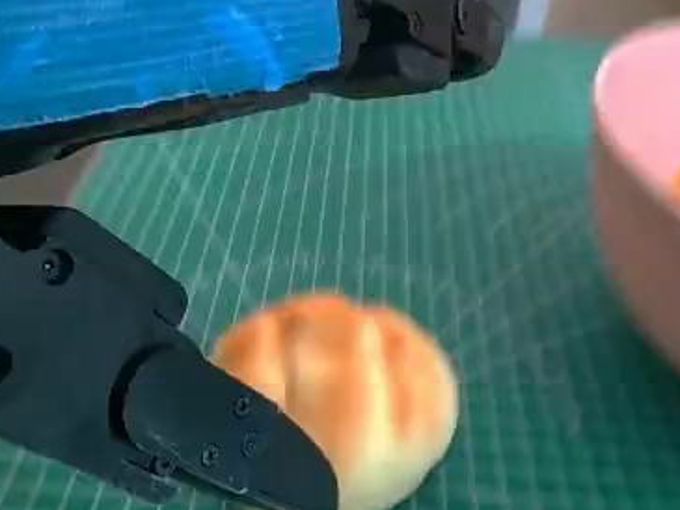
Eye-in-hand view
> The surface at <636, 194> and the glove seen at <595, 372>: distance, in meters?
I can't find the glove in this picture.
